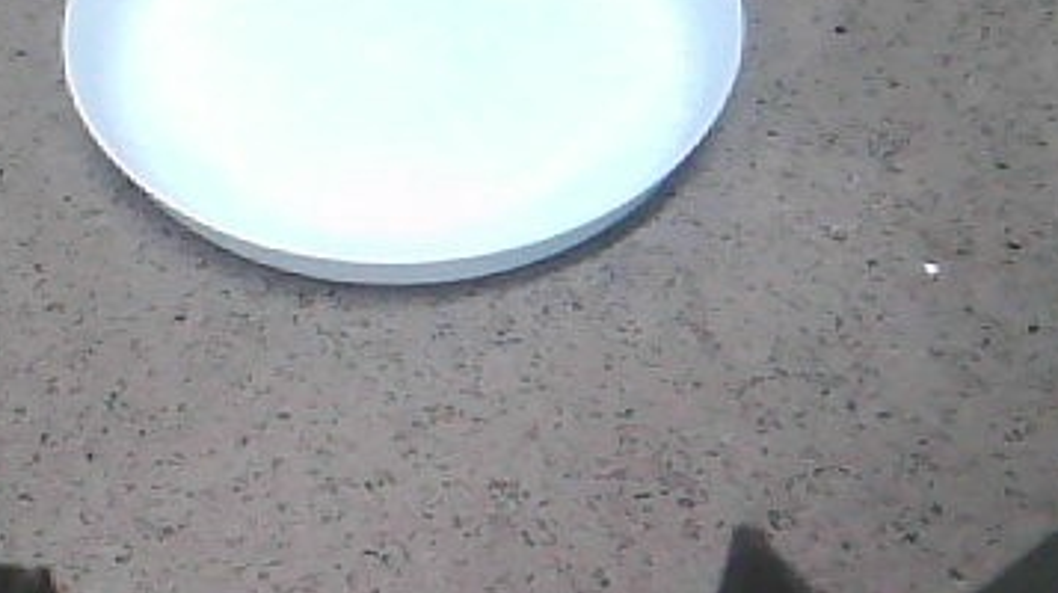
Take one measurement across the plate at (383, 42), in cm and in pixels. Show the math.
Actual size ≈ 18.0 cm
Opposite edges: (66, 45), (739, 45)
Size in pixels = 739 − 66 = 673 px
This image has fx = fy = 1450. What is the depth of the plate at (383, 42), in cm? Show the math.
Depth = focal length × actual size / size in pixels = 1450 × 18.0 / 673 = 38.8 cm
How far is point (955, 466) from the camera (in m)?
0.324
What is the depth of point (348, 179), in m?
0.377
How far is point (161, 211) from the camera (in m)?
0.378
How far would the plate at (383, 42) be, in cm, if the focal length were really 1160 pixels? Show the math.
Depth = focal length × actual size / size in pixels = 1160 × 18.0 / 673 = 31.0 cm
